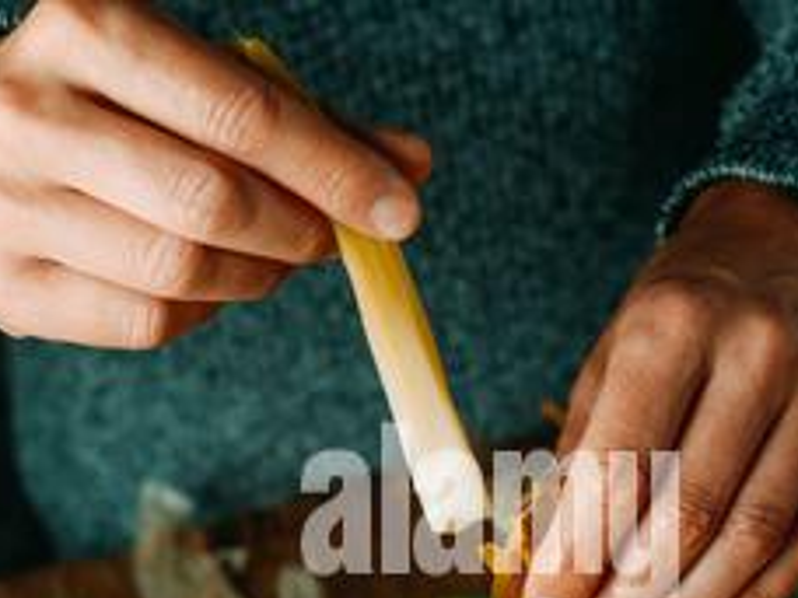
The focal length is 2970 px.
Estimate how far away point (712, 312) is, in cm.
93.5
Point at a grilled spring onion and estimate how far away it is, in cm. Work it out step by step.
Pixel: (404, 358)
Edge pixels: (257, 40), (470, 526)
Span in the image = √((470 − 257)² + (526 − 40)²) = 531 px
Real span ≈ 16.5 cm
Distance = focal length × real span / span in the image = 2970 × 16.5 / 531 = 92.3 cm
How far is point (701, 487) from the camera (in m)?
0.931
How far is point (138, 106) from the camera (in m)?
0.846
